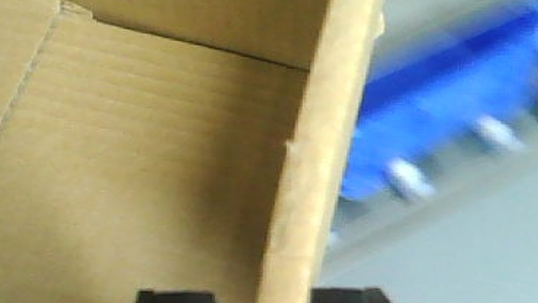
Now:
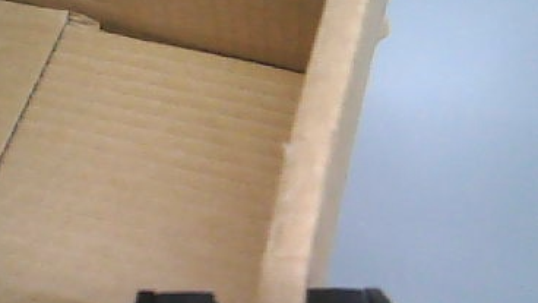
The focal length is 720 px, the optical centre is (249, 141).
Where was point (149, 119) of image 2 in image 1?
[138, 114]
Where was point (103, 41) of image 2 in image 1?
[95, 31]
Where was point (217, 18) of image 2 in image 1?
[209, 10]
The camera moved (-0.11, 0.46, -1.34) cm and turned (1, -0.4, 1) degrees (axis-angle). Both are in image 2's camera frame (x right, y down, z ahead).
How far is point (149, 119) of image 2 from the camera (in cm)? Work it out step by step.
Same point in image 1: (138, 114)
Lens distortion: small
Without the rotation = (138, 114) rotated by (-1, 0.4, -1) degrees = (143, 128)
Shift in y = 128 - 119 = 9 px, too small to triangulate
Estimated depth: about 33.5 cm
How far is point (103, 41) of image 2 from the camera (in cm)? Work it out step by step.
Same point in image 1: (95, 31)
Lens distortion: small
Without the rotation = (95, 31) rotated by (-1, 0.4, -1) degrees = (99, 47)
Shift in y = 47 - 41 = 6 px, too small to triangulate
Estimated depth: about 35.5 cm
